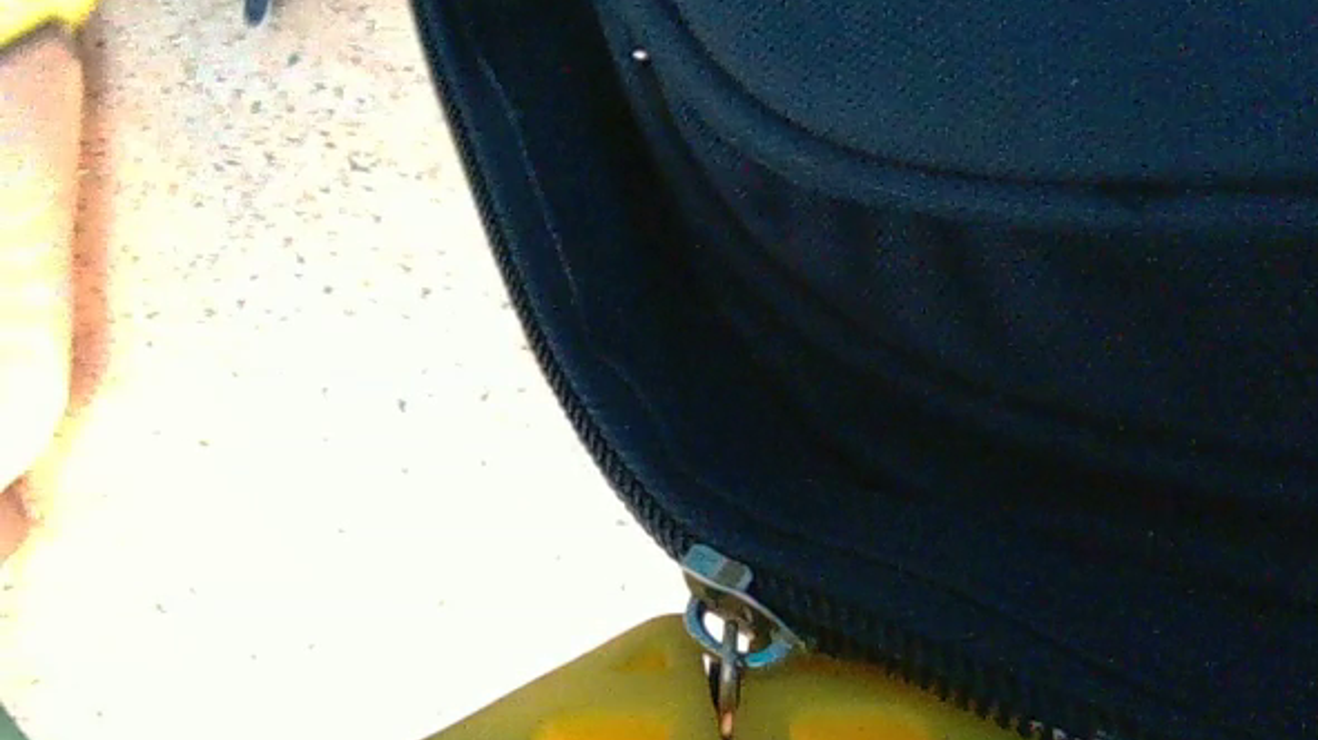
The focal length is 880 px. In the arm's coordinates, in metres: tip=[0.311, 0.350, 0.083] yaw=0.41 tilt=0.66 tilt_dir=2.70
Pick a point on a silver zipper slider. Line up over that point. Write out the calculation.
Silver zipper slider: at (754, 643)
Spot straight below the gripper: (907, 540)
Offset right in the image ~ 0.007 m (measured parallel to the ground, though from here the point appears left of the landing spot)
Offset up in the image ~ 0.006 m (measured parallel to the ground, though from here the point appears below the landing spot)
Image right, in the arm's axes = (cos(yaw), sin(yaw)) = (cos(0.41), sin(0.41)) = (0.917, 0.399)
Image up, in the arm's axes = (-sin(yaw), cos(yaw)) = (-0.399, 0.917)
Move = offset right * image right + offset up * image up = 0.007 * (0.917, 0.399) + 0.006 * (-0.399, 0.917) = (0.004, 0.008) m
Goal = tip + move = (0.311, 0.350) + (0.004, 0.008) = (0.315, 0.358) m
Length of the move = sqrt(0.004**2 + 0.008**2) = 0.009 m
Already lined up (within 0.02 m)? 0.009 < 0.02, so yes
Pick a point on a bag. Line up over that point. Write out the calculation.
Bag: at (944, 159)
Spot straight below the gripper: (907, 540)
Offset right in the image ~ 0.014 m
Offset up in the image ~ 0.060 m
Image right, in the arm's axes = (cos(yaw), sin(yaw)) = (cos(0.41), sin(0.41)) = (0.917, 0.399)
Image up, in the arm's axes = (-sin(yaw), cos(yaw)) = (-0.399, 0.917)
Move = offset right * image right + offset up * image up = 0.014 * (0.917, 0.399) + 0.060 * (-0.399, 0.917) = (-0.011, 0.061) m
Goal = tip + move = (0.311, 0.350) + (-0.011, 0.061) = (0.300, 0.411) m
Length of the move = sqrt((-0.011)**2 + 0.061**2) = 0.062 m
Already lined up (within 0.02 m)? 0.062 >= 0.02, so no
